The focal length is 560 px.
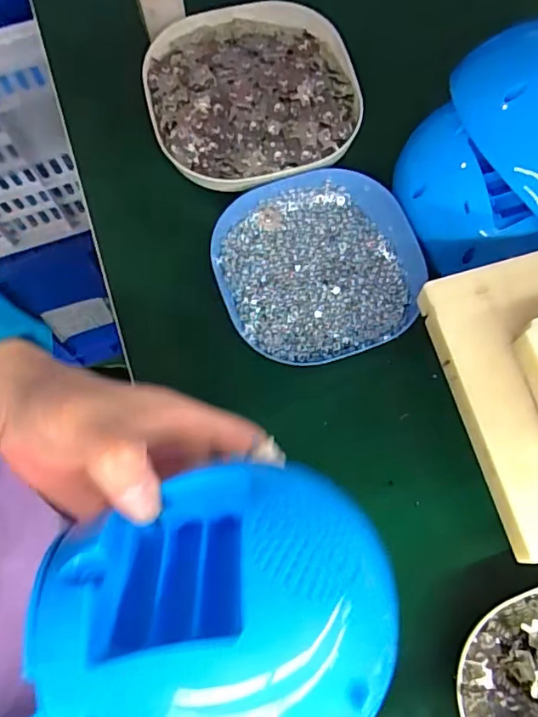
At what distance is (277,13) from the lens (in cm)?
41.9

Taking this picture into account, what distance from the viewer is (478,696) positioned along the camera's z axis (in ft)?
0.903

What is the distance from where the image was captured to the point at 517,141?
32.9 centimetres

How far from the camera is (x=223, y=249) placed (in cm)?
37.6

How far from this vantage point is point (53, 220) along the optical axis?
79.2 cm

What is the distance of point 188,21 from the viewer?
1.394 ft

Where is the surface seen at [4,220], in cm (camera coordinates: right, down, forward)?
(-33.4, -17.3, 76.4)

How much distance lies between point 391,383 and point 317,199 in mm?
139

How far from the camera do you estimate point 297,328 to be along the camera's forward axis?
363mm

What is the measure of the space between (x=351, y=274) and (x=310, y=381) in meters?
0.081

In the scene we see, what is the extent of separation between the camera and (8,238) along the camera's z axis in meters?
0.800

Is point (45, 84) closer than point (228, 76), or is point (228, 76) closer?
point (228, 76)

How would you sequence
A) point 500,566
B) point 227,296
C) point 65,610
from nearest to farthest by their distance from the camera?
point 65,610 → point 500,566 → point 227,296

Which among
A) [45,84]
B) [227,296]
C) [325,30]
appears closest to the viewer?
[227,296]

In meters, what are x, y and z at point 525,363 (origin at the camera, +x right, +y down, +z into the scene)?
(0.126, 0.003, 0.265)

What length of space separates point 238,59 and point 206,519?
318 mm

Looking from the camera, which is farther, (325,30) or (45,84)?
(45,84)

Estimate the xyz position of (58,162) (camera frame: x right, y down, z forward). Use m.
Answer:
(-0.241, -0.224, 0.693)

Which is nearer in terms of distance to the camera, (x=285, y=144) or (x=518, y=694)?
(x=518, y=694)

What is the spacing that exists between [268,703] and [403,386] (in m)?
0.201

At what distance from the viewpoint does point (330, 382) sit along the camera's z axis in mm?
349

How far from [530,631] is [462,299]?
178mm

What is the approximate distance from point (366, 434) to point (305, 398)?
4.6 centimetres
